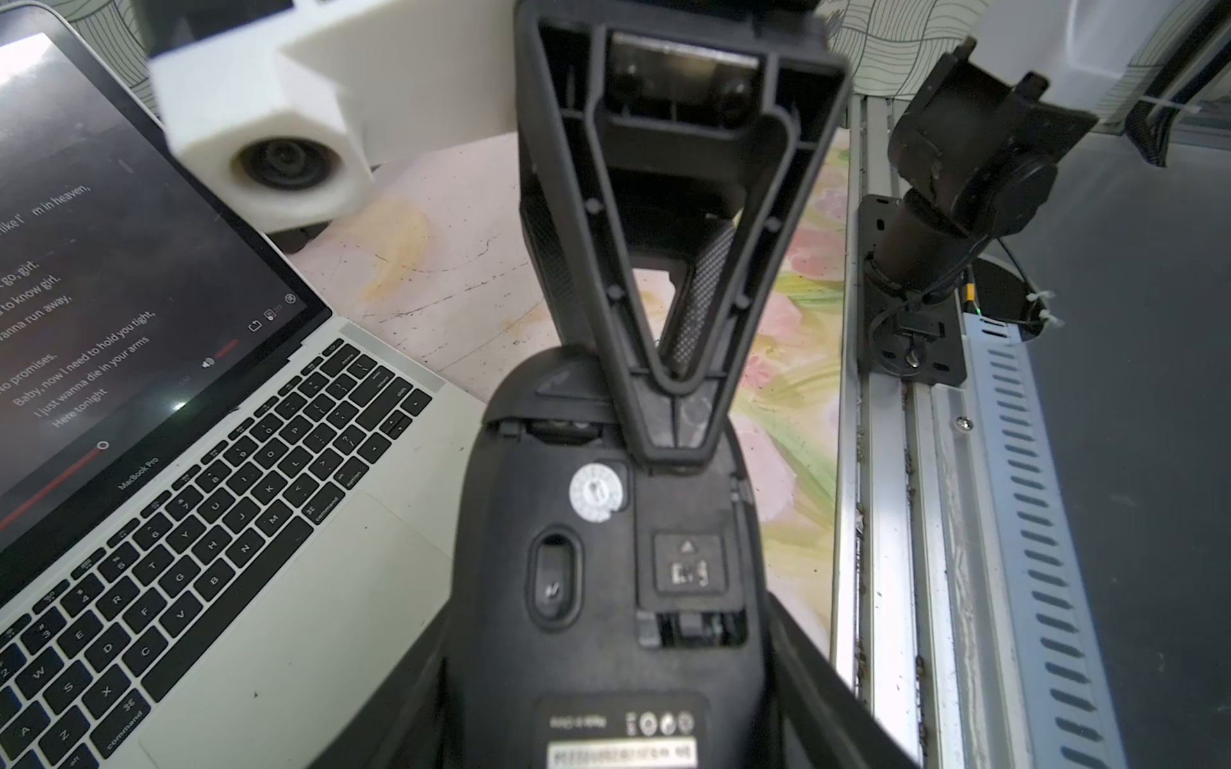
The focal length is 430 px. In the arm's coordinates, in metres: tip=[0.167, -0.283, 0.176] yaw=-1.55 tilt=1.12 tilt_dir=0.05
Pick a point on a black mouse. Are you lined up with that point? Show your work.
Black mouse: at (599, 567)
Going straight down, the gripper lands at: (608, 618)
Gap right in the picture ≈ 0.000 m
Gap up in the picture ≈ 0.002 m
Picture right, in the arm's axes = (cos(yaw), sin(yaw)) = (cos(-1.55), sin(-1.55)) = (0.021, -1.000)
Picture up, in the arm's axes = (-sin(yaw), cos(yaw)) = (1.000, 0.021)
Move = gap right × picture right + gap up × picture up = 0.000 × (0.021, -1.000) + 0.002 × (1.000, 0.021) = (0.002, 0.000) m
Goal = tip + move = (0.167, -0.283) + (0.002, 0.000) = (0.169, -0.283) m
Length of the move = √(0.002² + 0.000²) = 0.002 m
Lined up (within 0.02 m)? 0.002 < 0.02, so yes
